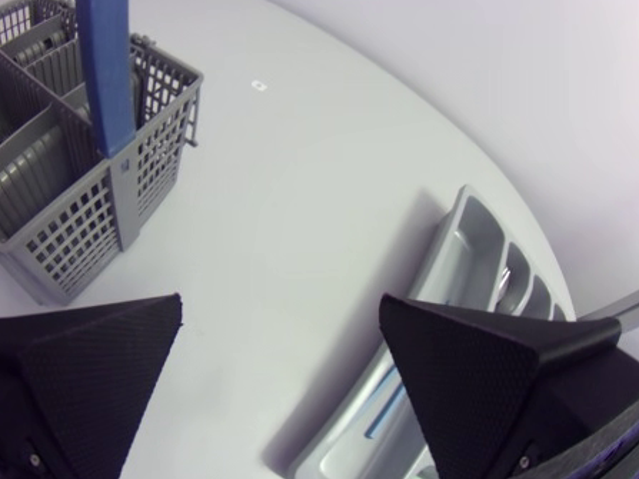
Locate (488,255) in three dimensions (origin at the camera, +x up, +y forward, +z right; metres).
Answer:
(-0.022, 0.364, 0.209)

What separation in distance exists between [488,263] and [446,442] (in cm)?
33.4

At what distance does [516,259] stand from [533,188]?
33.8 centimetres

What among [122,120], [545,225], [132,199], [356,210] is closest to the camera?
[122,120]

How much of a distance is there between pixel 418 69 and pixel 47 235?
1.992 ft

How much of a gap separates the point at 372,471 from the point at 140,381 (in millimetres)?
238

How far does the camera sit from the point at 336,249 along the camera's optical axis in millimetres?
306

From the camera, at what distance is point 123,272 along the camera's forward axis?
208 mm

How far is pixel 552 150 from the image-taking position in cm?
51.9

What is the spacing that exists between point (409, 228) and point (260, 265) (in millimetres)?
186

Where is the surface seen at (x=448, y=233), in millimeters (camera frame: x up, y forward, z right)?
(4, 306, 128)

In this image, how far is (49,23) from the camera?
139 mm

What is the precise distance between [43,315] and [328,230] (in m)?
0.271

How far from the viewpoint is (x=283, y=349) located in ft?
0.792

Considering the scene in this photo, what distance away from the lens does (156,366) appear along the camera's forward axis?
7.9 cm

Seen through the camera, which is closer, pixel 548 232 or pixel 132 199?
pixel 132 199

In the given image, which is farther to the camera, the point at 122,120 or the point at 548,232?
the point at 548,232

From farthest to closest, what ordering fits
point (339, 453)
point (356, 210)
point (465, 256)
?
point (465, 256) > point (356, 210) > point (339, 453)

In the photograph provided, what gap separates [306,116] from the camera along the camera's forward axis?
0.372 metres

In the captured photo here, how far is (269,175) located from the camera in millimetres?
308

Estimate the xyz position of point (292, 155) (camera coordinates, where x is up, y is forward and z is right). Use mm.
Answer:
(88, 333, -28)

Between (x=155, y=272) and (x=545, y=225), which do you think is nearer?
(x=155, y=272)

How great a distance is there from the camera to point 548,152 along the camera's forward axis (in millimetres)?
526
